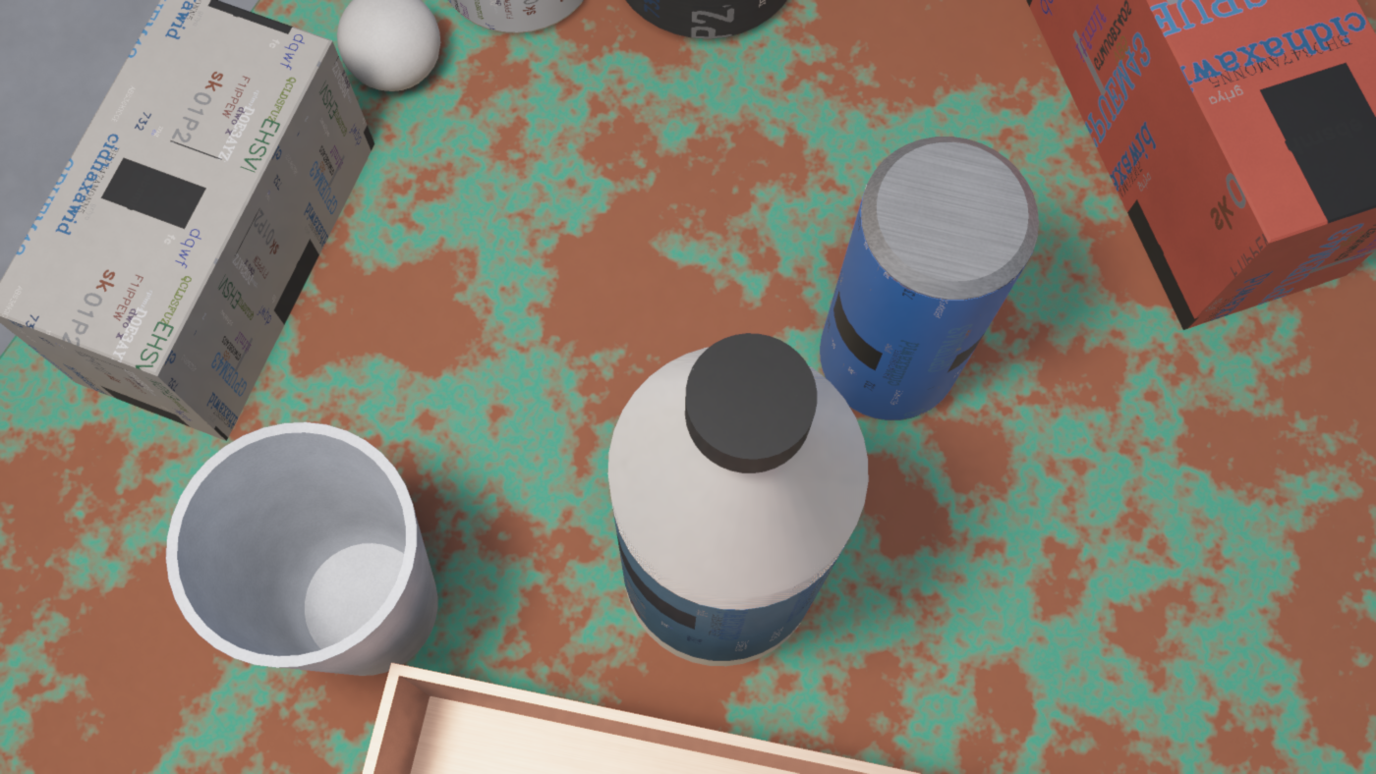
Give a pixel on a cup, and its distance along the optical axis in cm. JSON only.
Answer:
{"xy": [303, 554], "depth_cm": 51.2}

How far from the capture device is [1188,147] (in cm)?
51.7

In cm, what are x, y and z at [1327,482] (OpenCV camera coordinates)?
(23.9, 3.6, 54.9)

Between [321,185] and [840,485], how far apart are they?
0.868 feet

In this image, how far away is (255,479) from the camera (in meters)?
0.451

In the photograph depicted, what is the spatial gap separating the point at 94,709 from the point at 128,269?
158 mm

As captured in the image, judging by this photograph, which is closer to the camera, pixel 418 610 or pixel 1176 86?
pixel 418 610

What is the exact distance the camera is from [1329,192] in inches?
19.30

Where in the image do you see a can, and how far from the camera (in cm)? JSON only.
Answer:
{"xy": [925, 273], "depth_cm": 42.8}

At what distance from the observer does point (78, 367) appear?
0.518 m

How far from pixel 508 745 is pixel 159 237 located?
0.687 feet

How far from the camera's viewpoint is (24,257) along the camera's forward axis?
484 mm

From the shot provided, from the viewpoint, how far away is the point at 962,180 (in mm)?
437

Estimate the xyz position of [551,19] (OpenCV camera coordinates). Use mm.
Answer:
(-55, -149, 595)

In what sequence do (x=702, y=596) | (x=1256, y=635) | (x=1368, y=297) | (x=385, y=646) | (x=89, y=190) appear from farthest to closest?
(x=1368, y=297)
(x=1256, y=635)
(x=89, y=190)
(x=385, y=646)
(x=702, y=596)

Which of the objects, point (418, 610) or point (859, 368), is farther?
point (859, 368)

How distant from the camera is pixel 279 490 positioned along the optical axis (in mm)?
466

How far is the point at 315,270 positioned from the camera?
569mm

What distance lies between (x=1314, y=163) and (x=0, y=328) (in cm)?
110.4
